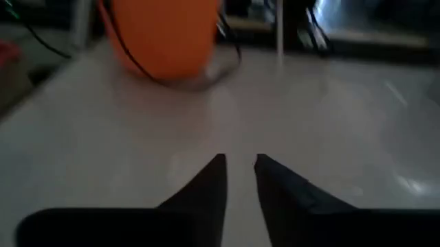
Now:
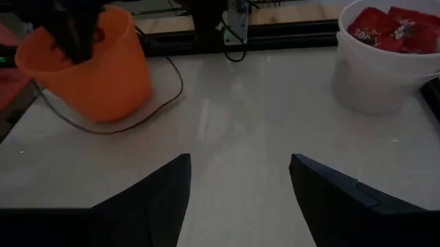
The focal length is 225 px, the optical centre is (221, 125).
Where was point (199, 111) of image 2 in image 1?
[291, 97]
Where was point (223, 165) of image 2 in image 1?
[350, 153]
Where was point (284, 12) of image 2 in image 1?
[339, 31]
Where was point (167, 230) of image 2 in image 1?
on the gripper
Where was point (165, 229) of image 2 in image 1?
on the gripper
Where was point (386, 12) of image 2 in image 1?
out of view
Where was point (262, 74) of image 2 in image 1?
[344, 75]
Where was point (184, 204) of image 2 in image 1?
on the gripper
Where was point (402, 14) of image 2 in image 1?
out of view
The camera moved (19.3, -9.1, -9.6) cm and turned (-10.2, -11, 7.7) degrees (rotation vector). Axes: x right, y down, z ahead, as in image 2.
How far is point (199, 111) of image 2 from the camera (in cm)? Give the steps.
In image 1: (291, 97)
Lens distortion: small
Without the rotation = (291, 97) rotated by (10.2, 11, -7.7) degrees = (339, 37)
Parallax in x = 339 - 199 = 140 px
Pixels from centre = 339 - 221 = 118 px
Depth = (focal length * move right - pixels from centre * move ahead) / parallax = (225 * 19.3 - 118 * (-9.6)) / 140 = (4342.5 - (-1132.8)) / 140 = 5475.3 / 140 = 39.1 cm
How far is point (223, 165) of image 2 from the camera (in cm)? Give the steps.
In image 1: (350, 153)
Lens distortion: small
Without the rotation = (350, 153) rotated by (10.2, 11, -7.7) degrees = (416, 91)
Parallax in x = 416 - 223 = 193 px
Pixels from centre = 416 - 221 = 195 px
Depth = (focal length * move right - pixels from centre * move ahead) / parallax = (225 * 19.3 - 195 * (-9.6)) / 193 = (4342.5 - (-1872)) / 193 = 6214.5 / 193 = 32.2 cm
